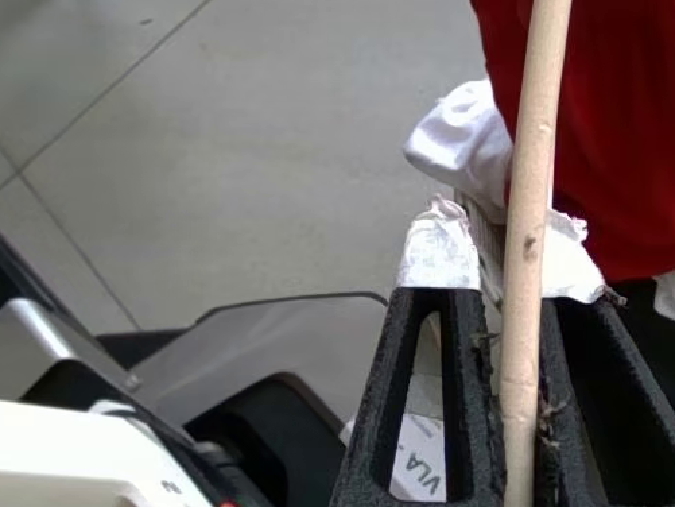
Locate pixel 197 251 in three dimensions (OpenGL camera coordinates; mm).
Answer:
(-162, 2, -1058)

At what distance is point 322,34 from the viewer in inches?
42.96

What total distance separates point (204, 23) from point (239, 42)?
2.44 inches

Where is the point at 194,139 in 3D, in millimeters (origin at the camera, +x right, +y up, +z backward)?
(-173, 141, -1106)

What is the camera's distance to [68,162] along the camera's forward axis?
3.802ft

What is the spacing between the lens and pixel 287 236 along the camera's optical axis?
102.4 centimetres

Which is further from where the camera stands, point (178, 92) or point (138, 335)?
point (178, 92)

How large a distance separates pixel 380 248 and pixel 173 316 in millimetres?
259

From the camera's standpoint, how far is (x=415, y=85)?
3.379 feet

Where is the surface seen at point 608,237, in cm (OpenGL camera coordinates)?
(16.3, 0.9, -51.1)

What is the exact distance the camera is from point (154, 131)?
3.708 feet

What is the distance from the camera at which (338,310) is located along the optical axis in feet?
2.332

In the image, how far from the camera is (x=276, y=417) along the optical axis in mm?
697

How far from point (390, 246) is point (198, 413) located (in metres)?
0.353

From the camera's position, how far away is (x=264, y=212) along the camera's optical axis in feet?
3.422

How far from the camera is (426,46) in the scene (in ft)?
3.410

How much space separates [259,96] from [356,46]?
134 millimetres

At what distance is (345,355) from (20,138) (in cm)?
69.7

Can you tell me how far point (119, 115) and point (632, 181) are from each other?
0.820 meters
